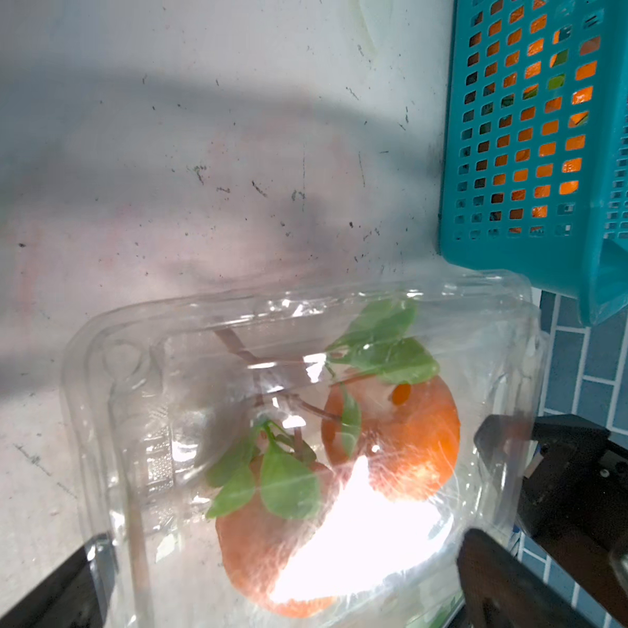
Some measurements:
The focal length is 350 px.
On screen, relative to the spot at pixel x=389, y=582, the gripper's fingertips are higher.
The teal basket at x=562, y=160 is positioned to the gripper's right.
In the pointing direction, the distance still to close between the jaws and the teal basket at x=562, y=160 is 6 inches.
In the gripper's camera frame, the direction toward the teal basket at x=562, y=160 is up.
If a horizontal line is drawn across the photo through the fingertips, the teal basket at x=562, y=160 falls above it.
